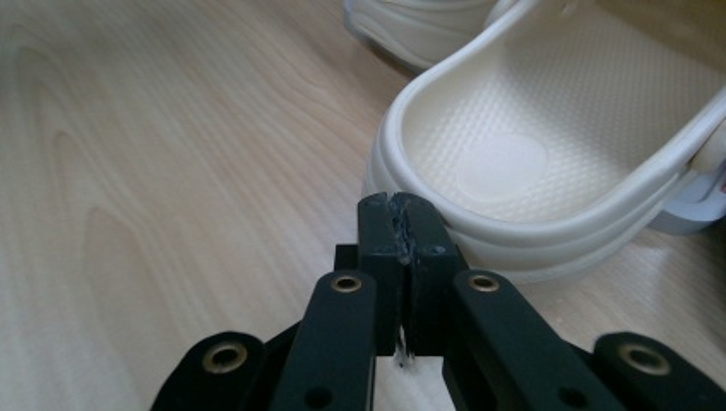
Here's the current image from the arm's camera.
The estimated depth of the point at (103, 393) from the camera is 5.1 in.
Measured from the camera, the cream clog at (548, 161) is 5.9 in away.
The depth at the point at (458, 216) is 3.8 in.
The point at (331, 89) appears at a camera distance of 8.5 in.
In this image, the depth of the point at (509, 160) is roughly 6.1 in.
